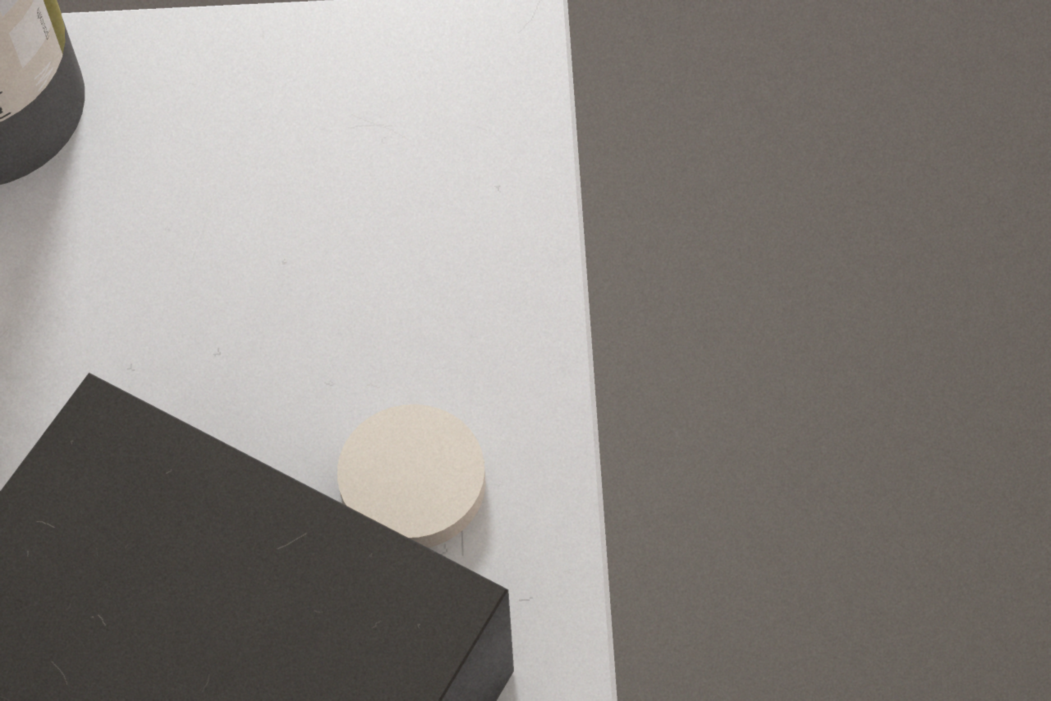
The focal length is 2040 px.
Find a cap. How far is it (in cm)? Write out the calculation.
Pixel: (414, 472)
Endpoints: (351, 435), (481, 502)
Size in pixels = sqrt((481 - 351)**2 + (502 - 435)**2) = 146 px
Real size ~ 5.8 cm
Depth = focal length * real size / size in pixels = 2040 * 5.8 / 146 = 81.0 cm
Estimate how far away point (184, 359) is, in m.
0.812
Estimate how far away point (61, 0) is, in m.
1.951
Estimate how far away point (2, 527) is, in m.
0.690
